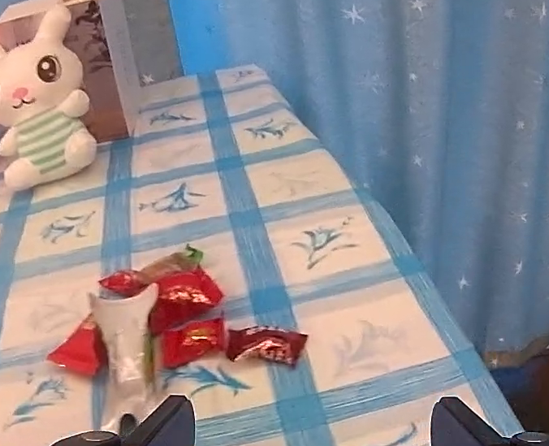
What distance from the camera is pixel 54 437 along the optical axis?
1.202ft

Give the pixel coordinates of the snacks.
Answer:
[170,339]

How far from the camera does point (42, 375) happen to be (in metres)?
0.416

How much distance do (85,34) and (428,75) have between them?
19.30 inches

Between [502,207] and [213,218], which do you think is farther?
[502,207]

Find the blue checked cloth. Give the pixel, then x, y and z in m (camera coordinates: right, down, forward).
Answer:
(315,434), at (0.024, 0.125, 0.345)

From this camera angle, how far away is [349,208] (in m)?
0.539

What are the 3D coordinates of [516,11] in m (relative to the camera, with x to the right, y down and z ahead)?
(0.370, -0.334, 0.851)

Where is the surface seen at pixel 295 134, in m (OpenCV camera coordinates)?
(0.023, -0.099, 0.674)

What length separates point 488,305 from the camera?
1.170 meters

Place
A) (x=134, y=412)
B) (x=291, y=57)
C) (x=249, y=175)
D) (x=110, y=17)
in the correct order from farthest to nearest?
(x=291, y=57)
(x=110, y=17)
(x=249, y=175)
(x=134, y=412)

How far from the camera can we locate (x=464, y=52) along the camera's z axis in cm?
86.6

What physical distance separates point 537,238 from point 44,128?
35.06 inches

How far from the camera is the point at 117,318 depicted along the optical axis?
0.401m

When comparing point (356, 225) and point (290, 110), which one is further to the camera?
point (290, 110)

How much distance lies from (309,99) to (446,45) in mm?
226

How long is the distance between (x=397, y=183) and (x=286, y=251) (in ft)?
1.743

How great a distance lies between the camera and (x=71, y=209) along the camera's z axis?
0.603m

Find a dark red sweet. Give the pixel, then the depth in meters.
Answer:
(268,344), 0.394 meters

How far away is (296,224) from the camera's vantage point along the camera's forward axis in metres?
0.529
